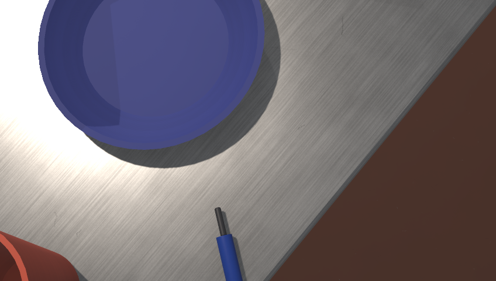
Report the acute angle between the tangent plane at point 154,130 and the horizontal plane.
35°
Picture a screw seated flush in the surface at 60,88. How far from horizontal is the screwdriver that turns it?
52°
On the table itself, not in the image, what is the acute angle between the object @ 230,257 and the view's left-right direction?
76°
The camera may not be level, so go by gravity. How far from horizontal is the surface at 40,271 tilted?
83°
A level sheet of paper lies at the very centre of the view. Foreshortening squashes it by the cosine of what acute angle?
13°
